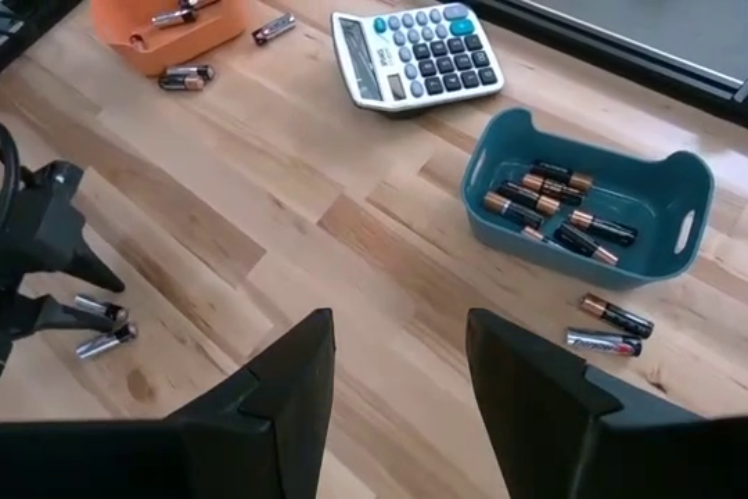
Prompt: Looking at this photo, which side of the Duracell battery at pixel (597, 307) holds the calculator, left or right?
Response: left

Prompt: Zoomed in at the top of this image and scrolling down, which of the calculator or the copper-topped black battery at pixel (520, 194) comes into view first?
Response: the calculator

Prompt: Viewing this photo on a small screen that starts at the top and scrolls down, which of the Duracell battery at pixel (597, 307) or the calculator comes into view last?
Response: the Duracell battery

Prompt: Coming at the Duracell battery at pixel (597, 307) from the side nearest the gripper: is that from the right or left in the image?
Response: left

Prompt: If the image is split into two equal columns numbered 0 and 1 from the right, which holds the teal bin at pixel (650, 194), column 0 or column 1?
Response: column 0

